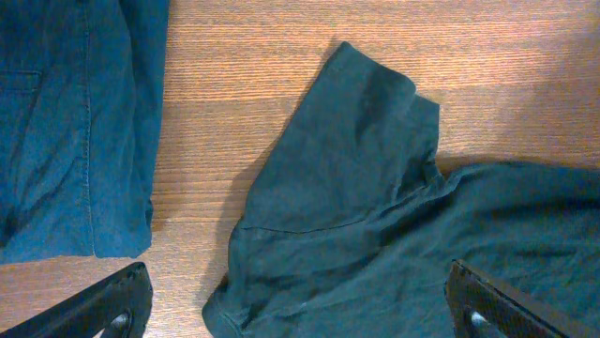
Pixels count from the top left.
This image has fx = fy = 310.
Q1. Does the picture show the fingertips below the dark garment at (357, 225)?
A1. yes

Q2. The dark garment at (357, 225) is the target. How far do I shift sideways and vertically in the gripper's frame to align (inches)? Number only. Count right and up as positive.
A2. (+2.0, -3.6)

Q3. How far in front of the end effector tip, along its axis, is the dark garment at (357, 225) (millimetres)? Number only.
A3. 149

